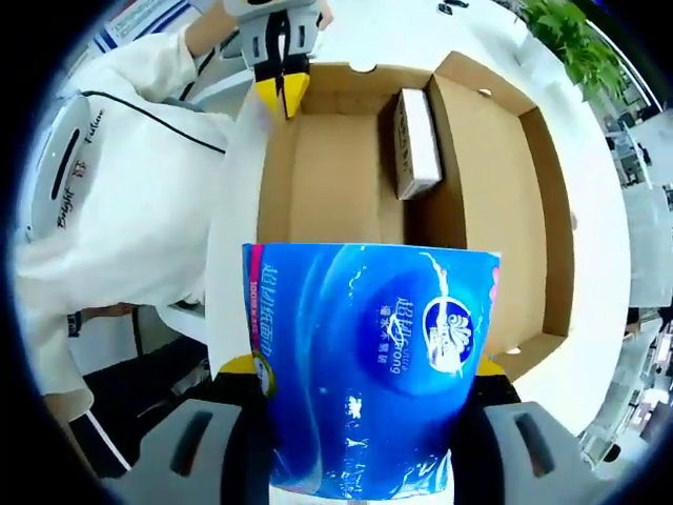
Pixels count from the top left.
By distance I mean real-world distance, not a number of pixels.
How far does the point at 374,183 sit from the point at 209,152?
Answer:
Approx. 239 millimetres
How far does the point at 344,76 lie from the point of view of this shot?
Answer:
Approx. 180 millimetres
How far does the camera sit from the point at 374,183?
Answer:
Approx. 246 millimetres
